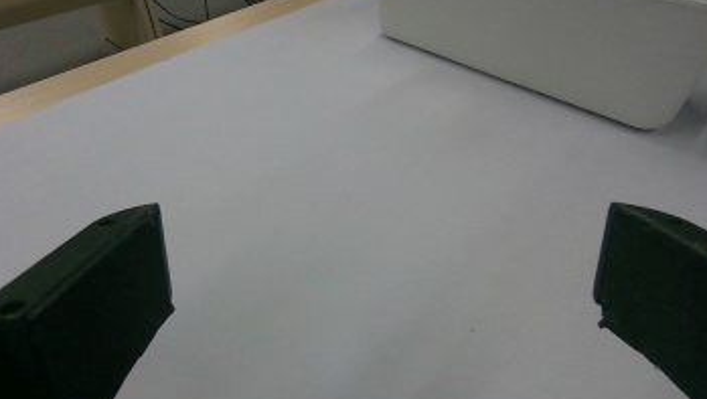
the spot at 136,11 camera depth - 62 inches
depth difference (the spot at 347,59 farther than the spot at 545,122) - 3 inches
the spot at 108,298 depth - 3 inches
